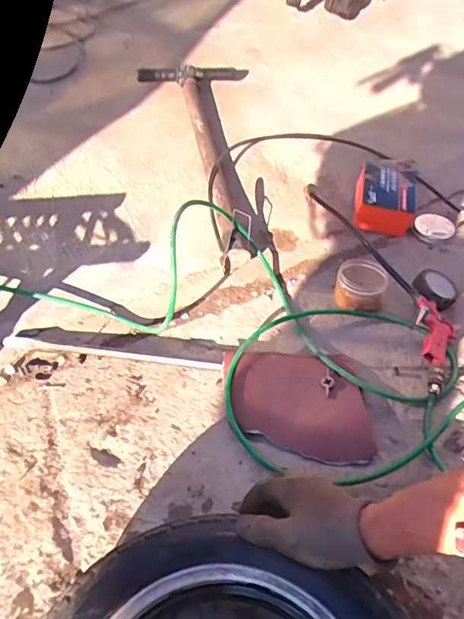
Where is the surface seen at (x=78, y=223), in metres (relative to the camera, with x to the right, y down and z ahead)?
(-0.283, -0.158, 0.906)

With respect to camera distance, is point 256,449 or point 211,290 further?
point 211,290

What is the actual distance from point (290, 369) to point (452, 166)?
0.718 meters

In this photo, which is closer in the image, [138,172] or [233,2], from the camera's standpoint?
[138,172]

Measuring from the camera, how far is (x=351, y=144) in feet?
3.658

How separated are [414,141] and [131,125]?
0.653 m

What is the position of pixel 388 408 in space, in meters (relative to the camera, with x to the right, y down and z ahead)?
(0.222, 0.141, 0.697)

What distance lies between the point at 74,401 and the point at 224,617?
350mm

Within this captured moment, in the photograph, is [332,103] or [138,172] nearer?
[138,172]

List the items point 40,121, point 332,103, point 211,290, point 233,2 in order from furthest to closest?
point 233,2
point 332,103
point 40,121
point 211,290

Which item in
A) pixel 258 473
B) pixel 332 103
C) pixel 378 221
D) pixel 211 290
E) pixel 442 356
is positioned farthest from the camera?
pixel 332 103

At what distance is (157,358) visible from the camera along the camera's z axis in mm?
758

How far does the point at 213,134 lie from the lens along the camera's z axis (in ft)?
3.515

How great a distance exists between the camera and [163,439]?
66.5 centimetres

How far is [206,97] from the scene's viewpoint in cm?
116.2

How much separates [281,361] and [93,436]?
29.1 centimetres

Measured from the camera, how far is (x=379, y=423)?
679mm

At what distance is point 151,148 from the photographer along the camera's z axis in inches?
40.66

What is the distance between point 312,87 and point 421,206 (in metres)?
0.456

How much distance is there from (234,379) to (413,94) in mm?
1008

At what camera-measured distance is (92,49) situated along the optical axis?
1.261 meters

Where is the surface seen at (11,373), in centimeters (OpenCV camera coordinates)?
(-33.4, 9.7, 74.1)

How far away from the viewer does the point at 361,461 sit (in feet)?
2.074
